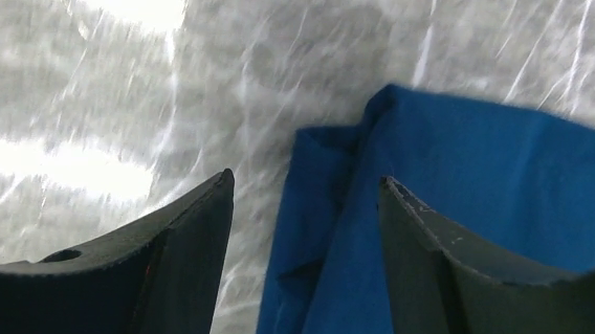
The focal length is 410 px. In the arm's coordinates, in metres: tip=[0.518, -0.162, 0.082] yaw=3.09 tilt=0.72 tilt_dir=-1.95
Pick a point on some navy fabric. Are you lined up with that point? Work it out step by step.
Navy fabric: pixel (560, 192)
Going straight down, the gripper lands at: (276, 144)
Gap right in the image ~ 0.164 m
Gap up in the image ~ -0.033 m
Image right, in the arm's axes = (cos(yaw), sin(yaw)) = (cos(3.09), sin(3.09)) = (-0.999, 0.052)
Image up, in the arm's axes = (-sin(yaw), cos(yaw)) = (-0.052, -0.999)
Move = gap right * image right + gap up * image up = 0.164 * (-0.999, 0.052) + (-0.033) * (-0.052, -0.999) = (-0.162, 0.041) m
Target = tip + move = (0.518, -0.162) + (-0.162, 0.041) = (0.356, -0.121) m
Length of the move = sqrt((-0.162)**2 + 0.041**2) = 0.167 m
Lined up (within 0.02 m)? 0.167 >= 0.02, so no
